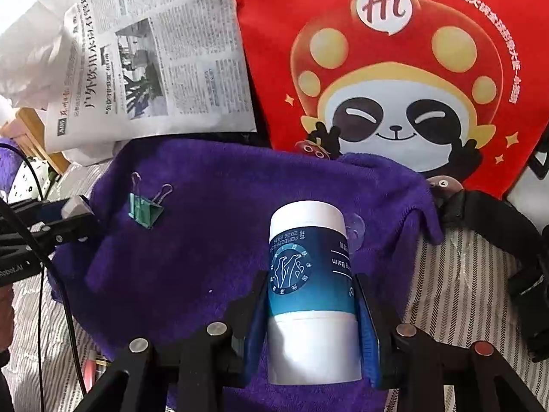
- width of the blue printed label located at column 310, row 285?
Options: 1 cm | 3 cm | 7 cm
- 3 cm
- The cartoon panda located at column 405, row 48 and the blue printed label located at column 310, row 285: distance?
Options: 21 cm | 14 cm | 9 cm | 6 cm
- 14 cm
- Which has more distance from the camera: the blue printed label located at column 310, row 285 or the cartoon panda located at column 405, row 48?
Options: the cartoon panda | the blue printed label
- the cartoon panda
